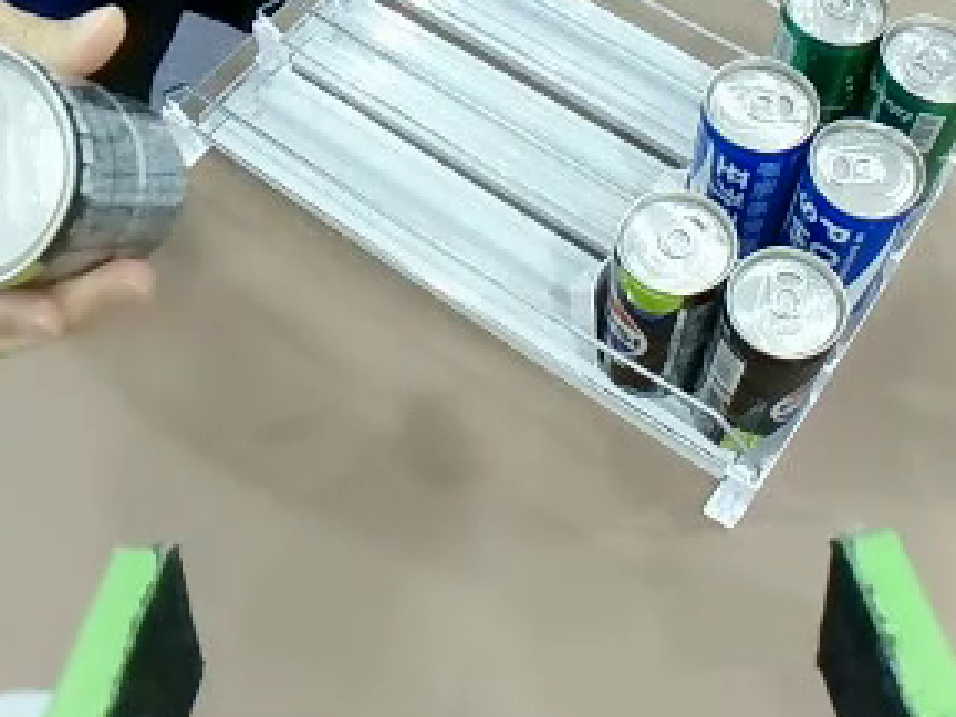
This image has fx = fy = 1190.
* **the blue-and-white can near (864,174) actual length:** 6 cm.
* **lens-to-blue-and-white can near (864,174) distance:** 49 cm.
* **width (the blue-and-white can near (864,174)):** 5 cm.
